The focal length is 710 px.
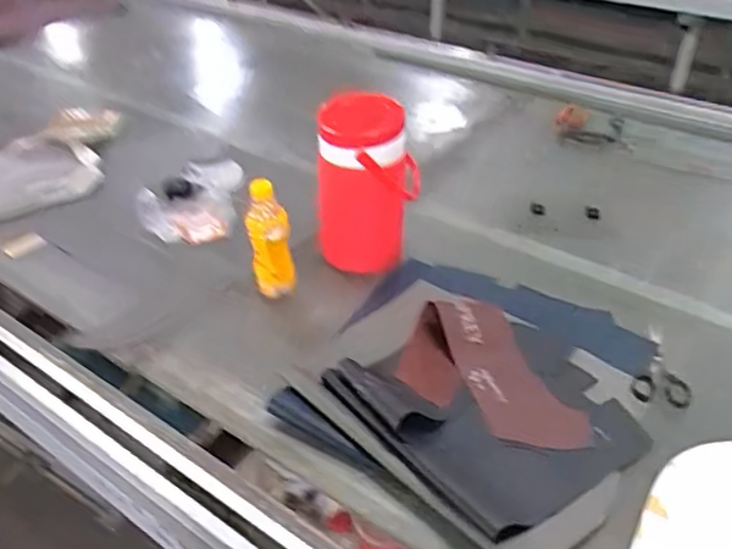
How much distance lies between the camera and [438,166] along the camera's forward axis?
1457 mm

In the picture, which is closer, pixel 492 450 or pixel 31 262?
pixel 492 450

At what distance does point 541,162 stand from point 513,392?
667 millimetres

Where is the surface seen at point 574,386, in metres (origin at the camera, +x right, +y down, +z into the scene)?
(0.268, 0.144, 0.911)

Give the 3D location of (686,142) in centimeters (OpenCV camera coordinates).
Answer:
(63.9, -26.4, 140.9)

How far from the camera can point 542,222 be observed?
126.5cm

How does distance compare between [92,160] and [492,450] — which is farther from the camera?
[92,160]

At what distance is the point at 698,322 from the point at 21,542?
1399 millimetres

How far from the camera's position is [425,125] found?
158.7 cm

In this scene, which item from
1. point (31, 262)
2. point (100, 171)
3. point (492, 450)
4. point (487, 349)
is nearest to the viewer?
point (492, 450)

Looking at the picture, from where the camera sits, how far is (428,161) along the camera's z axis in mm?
1460

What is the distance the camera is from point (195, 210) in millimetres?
1153

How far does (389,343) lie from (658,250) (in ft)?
1.627

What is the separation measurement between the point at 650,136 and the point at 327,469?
1.017 m

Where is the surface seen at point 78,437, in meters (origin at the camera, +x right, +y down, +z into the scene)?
(-0.335, 0.190, 0.825)

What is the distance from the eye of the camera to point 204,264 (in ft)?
3.660

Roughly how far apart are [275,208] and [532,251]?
0.429 m

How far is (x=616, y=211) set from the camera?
1.289 m

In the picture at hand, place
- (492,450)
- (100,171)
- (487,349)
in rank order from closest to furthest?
(492,450) < (487,349) < (100,171)

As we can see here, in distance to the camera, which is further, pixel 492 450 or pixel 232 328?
pixel 232 328

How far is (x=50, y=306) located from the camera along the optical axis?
41.15 inches

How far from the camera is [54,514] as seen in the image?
1547mm

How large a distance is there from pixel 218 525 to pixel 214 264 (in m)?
0.490
